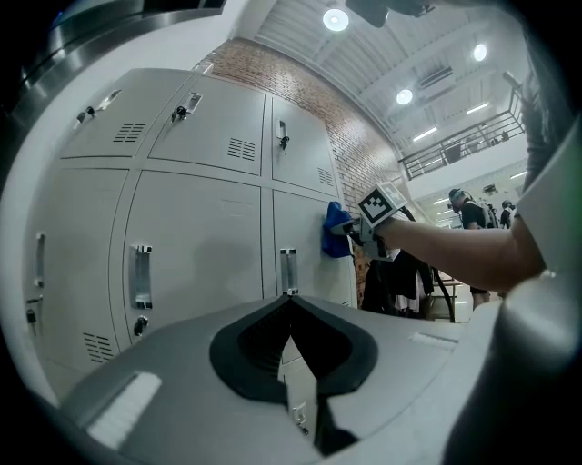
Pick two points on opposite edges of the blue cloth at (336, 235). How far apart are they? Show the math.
True size ≈ 15.4 cm
Edges: (336, 202), (336, 257)
Size in the image = 257 − 202 = 55 px
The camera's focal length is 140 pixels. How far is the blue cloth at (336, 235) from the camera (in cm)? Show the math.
Depth = focal length × true size ÷ size in the image = 140 × 15.4 ÷ 55 = 39.2 cm
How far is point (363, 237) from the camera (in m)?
0.279
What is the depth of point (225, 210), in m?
0.261
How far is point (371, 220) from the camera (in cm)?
25.2
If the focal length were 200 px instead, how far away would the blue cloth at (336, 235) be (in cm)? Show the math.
Depth = focal length × true size ÷ size in the image = 200 × 15.4 ÷ 55 = 56.0 cm
